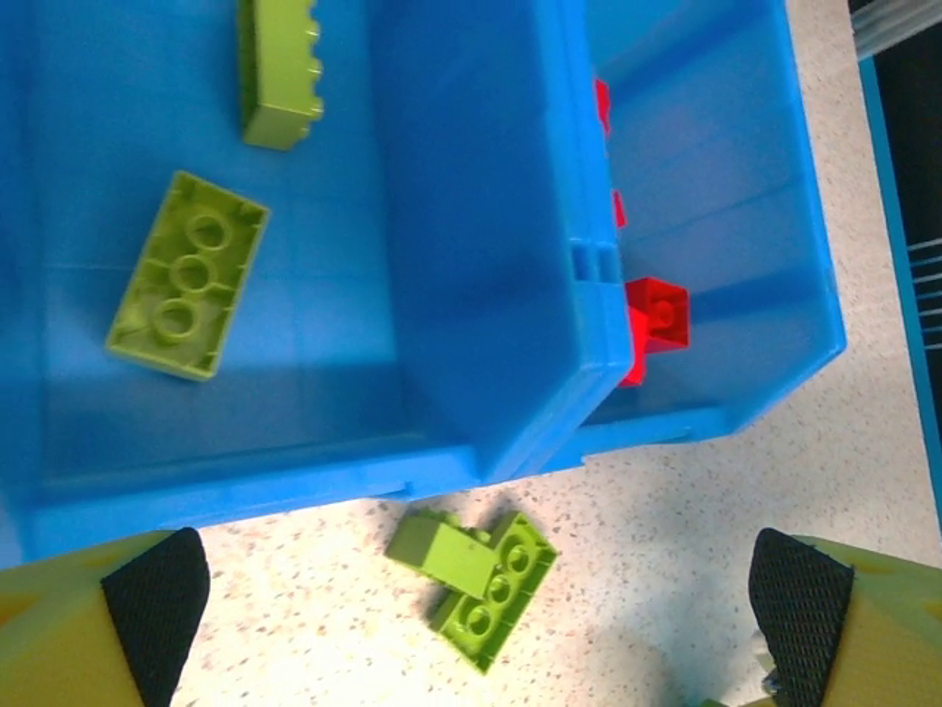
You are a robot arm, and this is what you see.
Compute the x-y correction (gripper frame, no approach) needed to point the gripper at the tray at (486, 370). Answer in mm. To center the tray at (486, 370) on the tool axis, the gripper moves 2mm to the right and 26mm down.
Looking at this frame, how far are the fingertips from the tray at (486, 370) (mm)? The tray at (486, 370) lies roughly 116mm from the fingertips.
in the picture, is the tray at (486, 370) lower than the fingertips No.
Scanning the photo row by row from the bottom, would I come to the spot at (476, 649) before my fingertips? Yes.
